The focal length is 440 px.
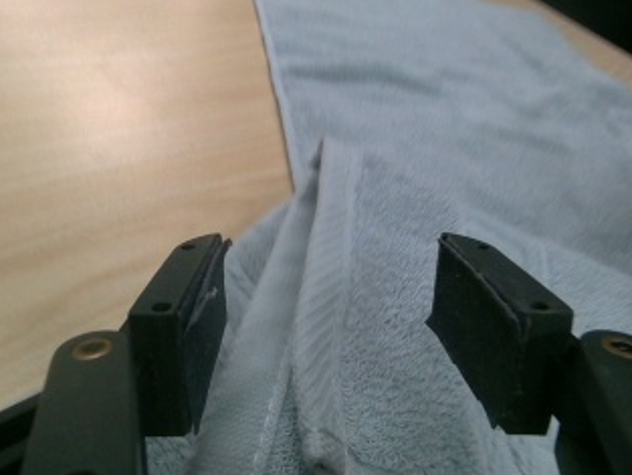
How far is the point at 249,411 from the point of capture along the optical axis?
0.127 metres

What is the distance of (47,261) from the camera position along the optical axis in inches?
5.96

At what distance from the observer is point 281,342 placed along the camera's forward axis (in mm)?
157

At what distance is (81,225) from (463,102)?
27.9cm

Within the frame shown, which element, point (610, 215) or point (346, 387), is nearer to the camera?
point (346, 387)

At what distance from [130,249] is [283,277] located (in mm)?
61

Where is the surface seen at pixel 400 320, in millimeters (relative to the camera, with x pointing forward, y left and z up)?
(179, -34, -33)

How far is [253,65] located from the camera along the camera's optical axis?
0.926 feet

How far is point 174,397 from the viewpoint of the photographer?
0.072 meters

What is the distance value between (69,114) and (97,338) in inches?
6.94

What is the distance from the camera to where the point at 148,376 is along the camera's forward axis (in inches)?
2.80

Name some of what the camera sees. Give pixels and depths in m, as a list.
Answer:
- towel (467, 148): 0.290 m

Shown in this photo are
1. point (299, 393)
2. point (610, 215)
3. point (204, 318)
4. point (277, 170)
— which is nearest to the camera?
point (204, 318)

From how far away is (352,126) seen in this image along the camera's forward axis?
26.9 centimetres

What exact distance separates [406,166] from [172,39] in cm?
16.8

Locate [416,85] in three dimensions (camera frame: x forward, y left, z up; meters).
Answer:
(0.327, -0.074, 0.112)

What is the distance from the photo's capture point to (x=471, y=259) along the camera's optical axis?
92 mm

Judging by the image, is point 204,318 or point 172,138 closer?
point 204,318
